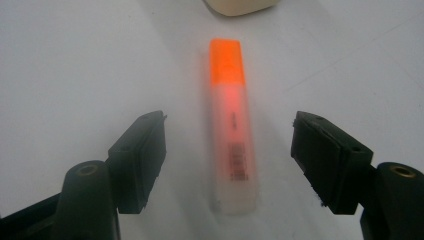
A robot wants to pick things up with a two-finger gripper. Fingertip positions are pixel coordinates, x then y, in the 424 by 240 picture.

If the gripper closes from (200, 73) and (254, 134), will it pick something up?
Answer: No

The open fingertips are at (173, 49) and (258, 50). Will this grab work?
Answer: No

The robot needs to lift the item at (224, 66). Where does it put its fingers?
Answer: [[194, 117], [258, 118]]

